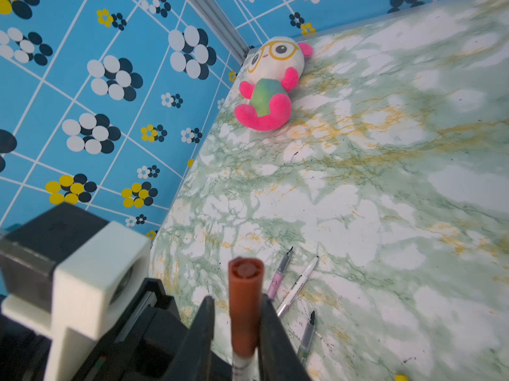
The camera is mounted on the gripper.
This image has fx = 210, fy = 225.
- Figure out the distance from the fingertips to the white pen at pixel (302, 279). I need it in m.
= 0.234
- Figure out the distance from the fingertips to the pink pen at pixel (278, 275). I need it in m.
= 0.248
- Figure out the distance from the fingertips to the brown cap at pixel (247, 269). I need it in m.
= 0.035
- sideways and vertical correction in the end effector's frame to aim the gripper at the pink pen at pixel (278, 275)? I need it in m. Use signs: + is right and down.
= (0.070, 0.171)
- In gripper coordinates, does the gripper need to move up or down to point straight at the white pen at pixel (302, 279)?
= down
